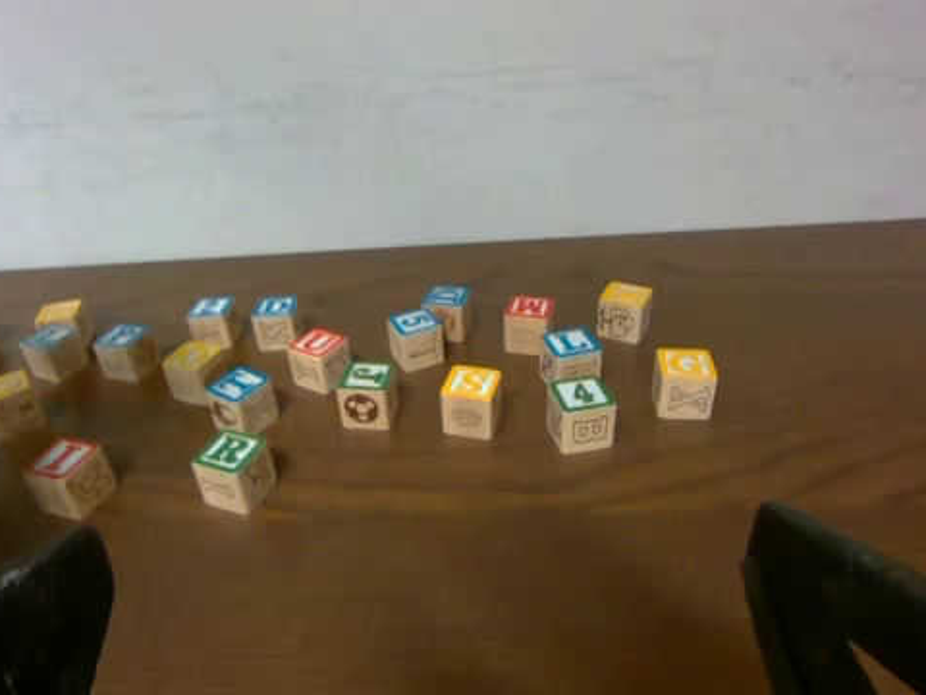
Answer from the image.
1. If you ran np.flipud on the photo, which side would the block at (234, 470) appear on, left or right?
left
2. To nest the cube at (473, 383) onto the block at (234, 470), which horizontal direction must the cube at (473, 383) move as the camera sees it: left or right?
left
